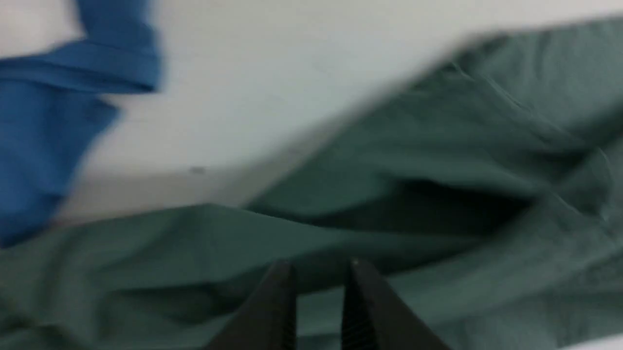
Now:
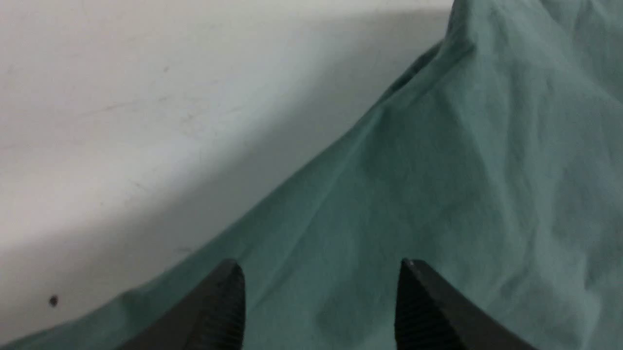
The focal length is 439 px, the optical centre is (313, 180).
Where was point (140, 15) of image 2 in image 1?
out of view
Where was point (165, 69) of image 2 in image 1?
out of view
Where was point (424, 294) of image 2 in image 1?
on the gripper
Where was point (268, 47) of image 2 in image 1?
out of view
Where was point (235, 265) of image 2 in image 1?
on the gripper
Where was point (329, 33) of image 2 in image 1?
out of view
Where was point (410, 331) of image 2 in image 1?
on the gripper
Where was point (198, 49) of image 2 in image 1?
out of view
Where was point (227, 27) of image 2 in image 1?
out of view
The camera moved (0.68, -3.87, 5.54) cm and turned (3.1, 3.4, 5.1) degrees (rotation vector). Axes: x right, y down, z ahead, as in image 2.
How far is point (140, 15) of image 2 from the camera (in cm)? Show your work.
Match in image 1: out of view, so can't triangulate
Depth ≈ 19.9 cm
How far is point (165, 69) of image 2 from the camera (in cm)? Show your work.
Match in image 1: out of view, so can't triangulate
Depth ≈ 20.1 cm
